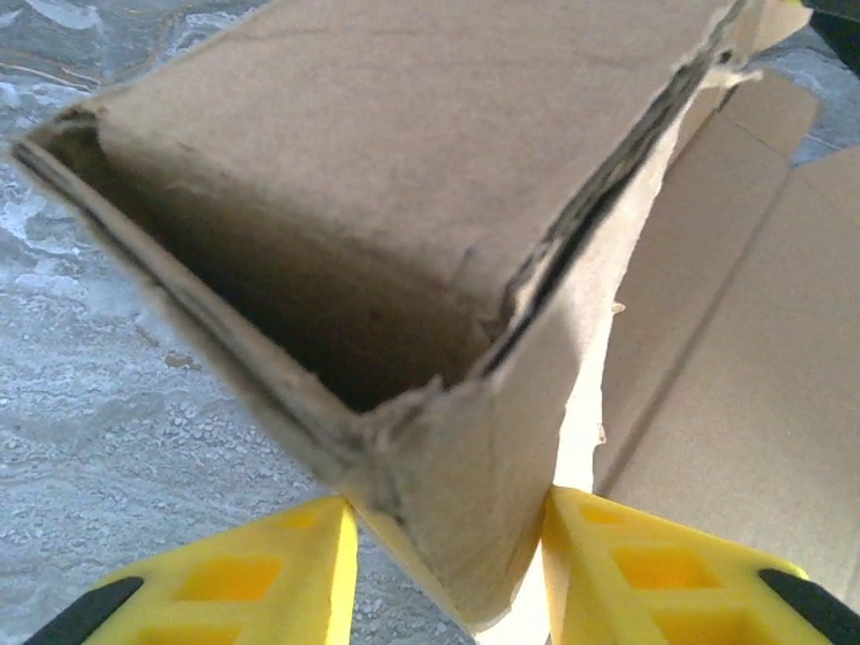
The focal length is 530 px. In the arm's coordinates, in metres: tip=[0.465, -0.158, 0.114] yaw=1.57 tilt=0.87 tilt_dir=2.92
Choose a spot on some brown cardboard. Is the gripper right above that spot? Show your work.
Brown cardboard: at (733, 363)
Spot straight below the gripper: (443, 521)
Gap right in the image ≈ 0.158 m
Gap up in the image ≈ 0.070 m
Image right, in the arm's axes = (cos(yaw), sin(yaw)) = (cos(1.57), sin(1.57)) = (0.001, 1.000)
Image up, in the arm's axes = (-sin(yaw), cos(yaw)) = (-1.000, 0.001)
Move = gap right · image right + gap up · image up = 0.158 · (0.001, 1.000) + 0.070 · (-1.000, 0.001) = (-0.070, 0.158) m
Target = tip + move = (0.465, -0.158) + (-0.070, 0.158) = (0.395, 0.000) m
Length of the move = √((-0.070)² + 0.158²) = 0.173 m
Lined up (within 0.02 m)? 0.173 ≥ 0.02, so no
